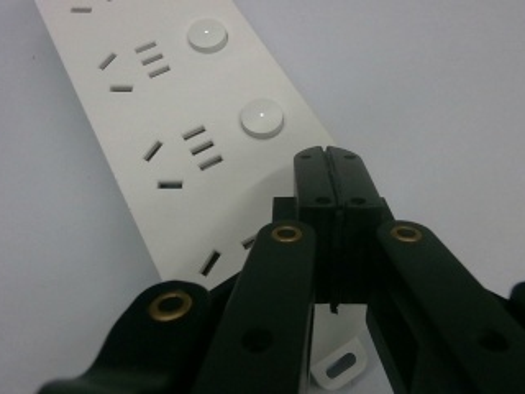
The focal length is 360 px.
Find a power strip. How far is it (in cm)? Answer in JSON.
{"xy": [204, 120], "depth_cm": 12.0}
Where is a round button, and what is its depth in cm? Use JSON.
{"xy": [207, 36], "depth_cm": 13.2}
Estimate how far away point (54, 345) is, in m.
0.120
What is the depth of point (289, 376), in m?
0.046
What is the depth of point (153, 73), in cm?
12.7
